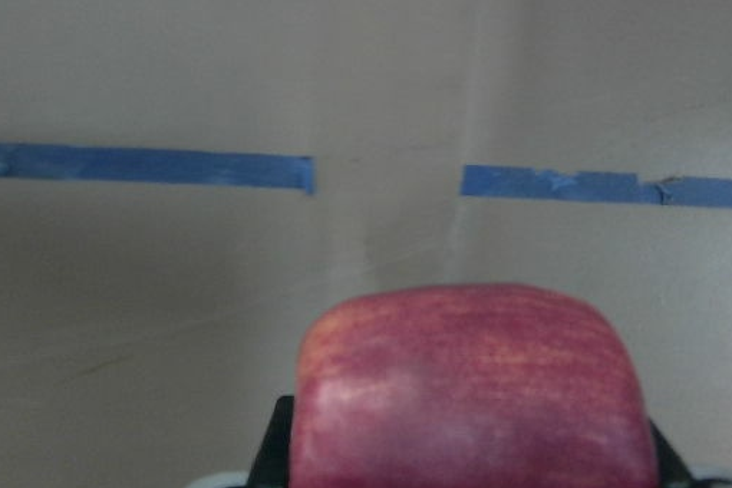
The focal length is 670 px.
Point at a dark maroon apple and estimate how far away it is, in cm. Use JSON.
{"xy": [460, 405], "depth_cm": 14.0}
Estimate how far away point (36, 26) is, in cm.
18.3
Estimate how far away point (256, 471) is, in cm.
12.0
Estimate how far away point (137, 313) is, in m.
0.200
